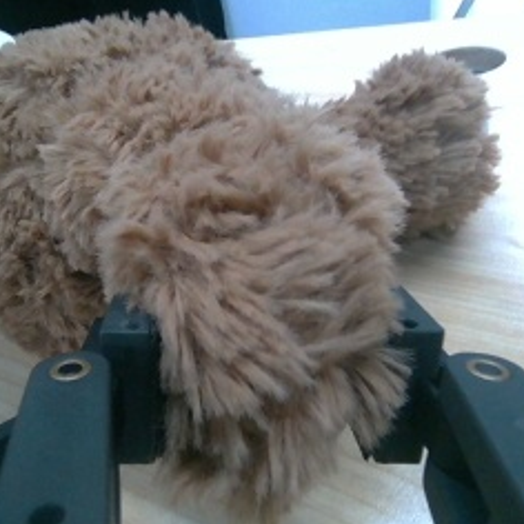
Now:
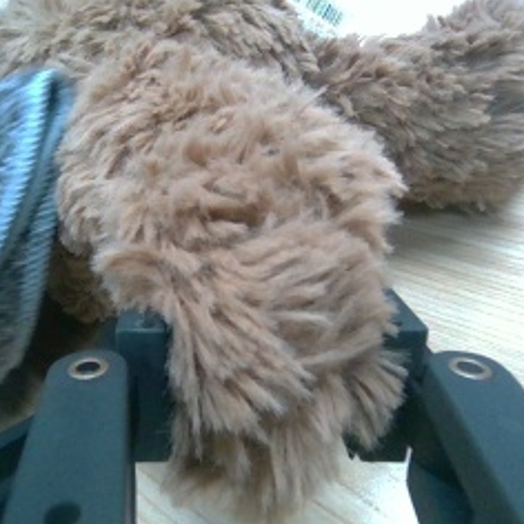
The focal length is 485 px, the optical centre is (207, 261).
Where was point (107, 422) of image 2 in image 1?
on the gripper
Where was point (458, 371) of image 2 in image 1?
on the gripper
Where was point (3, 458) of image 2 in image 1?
on the gripper
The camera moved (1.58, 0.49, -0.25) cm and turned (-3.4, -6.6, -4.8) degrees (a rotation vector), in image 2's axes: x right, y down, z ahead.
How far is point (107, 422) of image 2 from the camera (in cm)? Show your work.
In image 1: it moves with the camera, so can't triangulate
Depth by eye ≈ 6.2 cm
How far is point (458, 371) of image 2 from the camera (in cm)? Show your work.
In image 1: it moves with the camera, so can't triangulate
Depth by eye ≈ 7.3 cm
